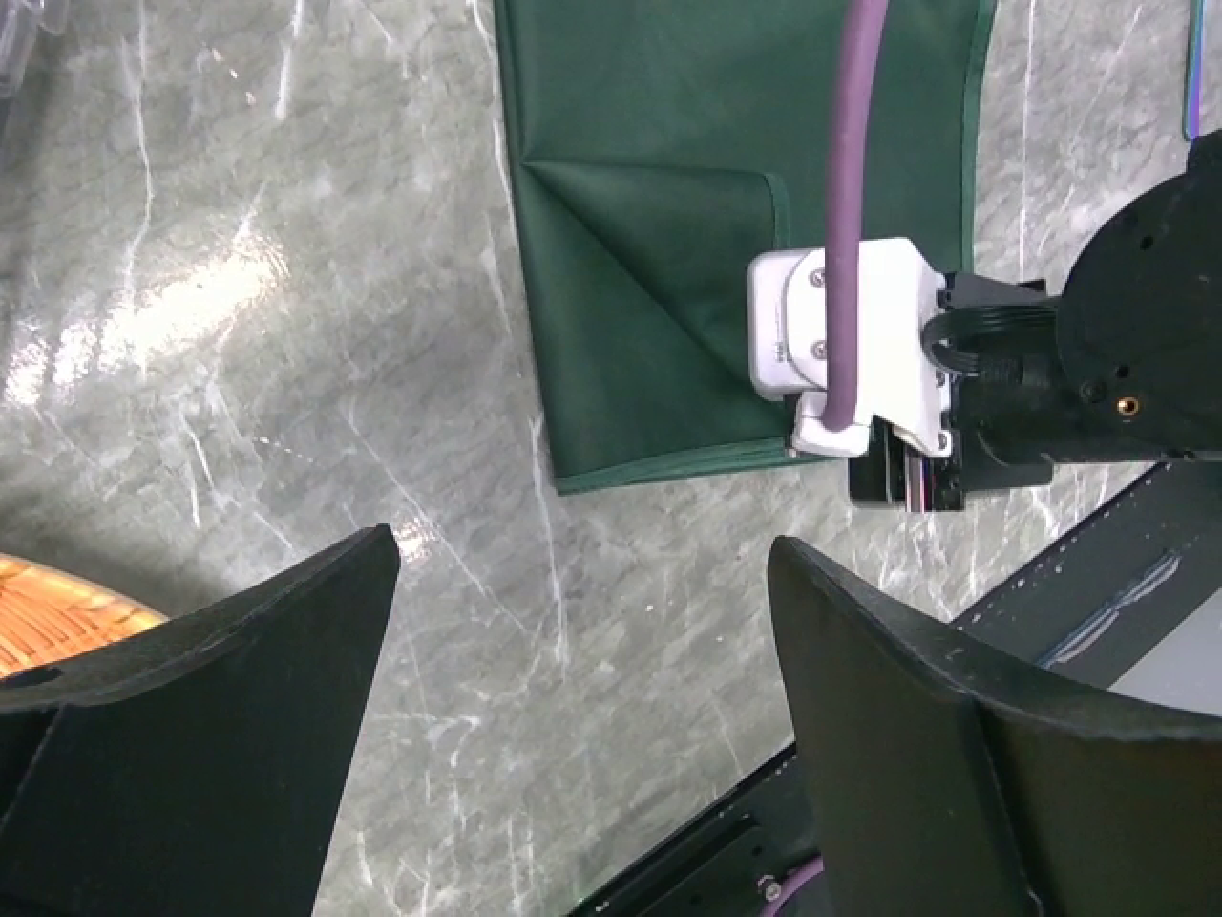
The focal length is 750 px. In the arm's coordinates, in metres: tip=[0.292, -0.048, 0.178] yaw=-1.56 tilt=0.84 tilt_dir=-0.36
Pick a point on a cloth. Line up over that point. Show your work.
Cloth: at (669, 123)
Going straight down, the gripper lands at: (440, 458)
Offset right in the picture ≈ 0.097 m
Offset up in the picture ≈ 0.142 m
Picture right, in the arm's axes = (cos(yaw), sin(yaw)) = (cos(-1.56), sin(-1.56)) = (0.011, -1.000)
Picture up, in the arm's axes = (-sin(yaw), cos(yaw)) = (1.000, 0.011)
Move = offset right × picture right + offset up × picture up = 0.097 × (0.011, -1.000) + 0.142 × (1.000, 0.011) = (0.143, -0.095) m
Target = tip + move = (0.292, -0.048) + (0.143, -0.095) = (0.435, -0.143) m
Distance to move = √(0.143² + (-0.095)²) = 0.172 m
Lined up to begin with (within 0.02 m)? 0.172 ≥ 0.02, so no
